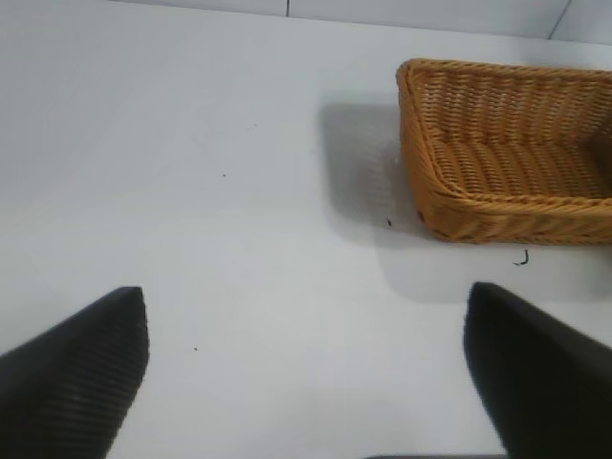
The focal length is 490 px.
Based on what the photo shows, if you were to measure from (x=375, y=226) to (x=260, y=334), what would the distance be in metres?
0.157

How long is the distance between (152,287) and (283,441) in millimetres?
163

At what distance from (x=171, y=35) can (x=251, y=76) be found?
0.410 ft

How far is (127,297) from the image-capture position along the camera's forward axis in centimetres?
10.9

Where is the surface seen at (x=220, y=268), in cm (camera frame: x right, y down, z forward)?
(-7.9, 4.5, 42.7)

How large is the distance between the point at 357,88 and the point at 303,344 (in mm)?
341

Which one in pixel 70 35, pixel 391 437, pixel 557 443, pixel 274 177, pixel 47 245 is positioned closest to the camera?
pixel 557 443

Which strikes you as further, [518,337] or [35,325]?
[35,325]

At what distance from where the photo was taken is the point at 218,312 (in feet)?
1.319

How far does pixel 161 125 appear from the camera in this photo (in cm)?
52.3

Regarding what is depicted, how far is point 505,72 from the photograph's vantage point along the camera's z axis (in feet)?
1.647

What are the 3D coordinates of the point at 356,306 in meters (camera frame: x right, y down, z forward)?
(0.039, 0.077, 0.420)

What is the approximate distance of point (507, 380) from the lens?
10.2 centimetres

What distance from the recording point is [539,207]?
38.1 centimetres

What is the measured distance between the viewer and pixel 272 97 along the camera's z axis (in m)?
0.573

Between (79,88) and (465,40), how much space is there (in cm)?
51.5

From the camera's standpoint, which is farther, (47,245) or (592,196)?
(592,196)

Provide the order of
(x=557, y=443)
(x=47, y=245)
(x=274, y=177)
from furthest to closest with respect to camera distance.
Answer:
1. (x=274, y=177)
2. (x=47, y=245)
3. (x=557, y=443)

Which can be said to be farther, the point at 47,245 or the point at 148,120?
the point at 148,120

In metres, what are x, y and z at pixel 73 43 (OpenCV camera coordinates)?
(-0.286, -0.209, 0.589)

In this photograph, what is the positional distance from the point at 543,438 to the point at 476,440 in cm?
31.7

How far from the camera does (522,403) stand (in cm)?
9.6

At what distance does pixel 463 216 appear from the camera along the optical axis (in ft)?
1.307
